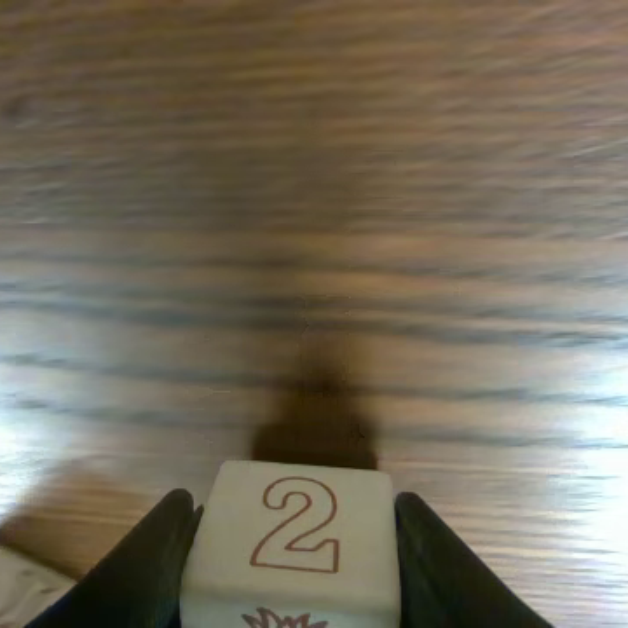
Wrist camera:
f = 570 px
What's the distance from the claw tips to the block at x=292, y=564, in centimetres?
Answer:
2.0 cm
